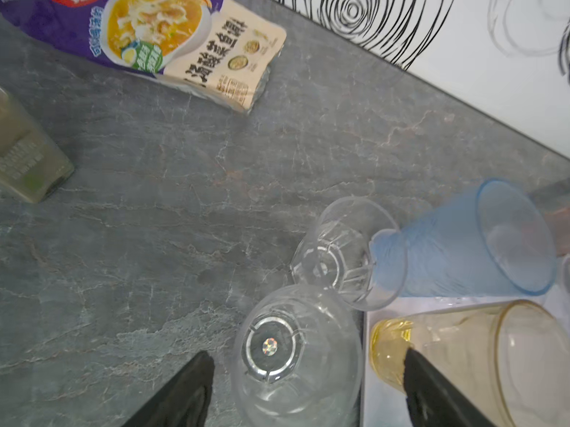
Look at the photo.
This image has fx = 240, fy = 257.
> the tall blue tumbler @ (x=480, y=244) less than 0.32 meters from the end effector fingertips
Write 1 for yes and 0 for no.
1
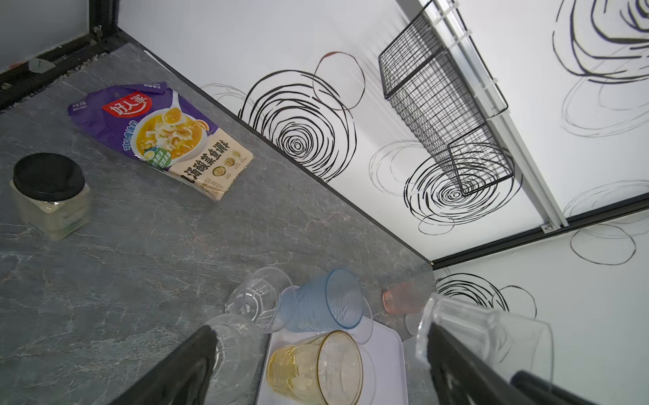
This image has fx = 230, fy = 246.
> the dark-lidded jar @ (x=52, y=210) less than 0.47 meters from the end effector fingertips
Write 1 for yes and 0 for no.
1
